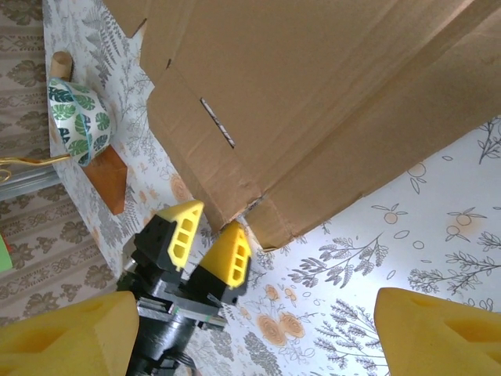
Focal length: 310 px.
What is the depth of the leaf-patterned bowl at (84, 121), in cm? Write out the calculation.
Physical size ~ 9.7 cm
Opposite edges: (64, 81), (100, 153)
Apparent size = sqrt((100 - 64)**2 + (153 - 81)**2) = 80 px
Depth = focal length * physical size / apparent size = 310 * 9.7 / 80 = 37.6 cm
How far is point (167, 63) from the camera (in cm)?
30.5
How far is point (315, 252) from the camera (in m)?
0.254
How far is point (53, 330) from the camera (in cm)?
7.1
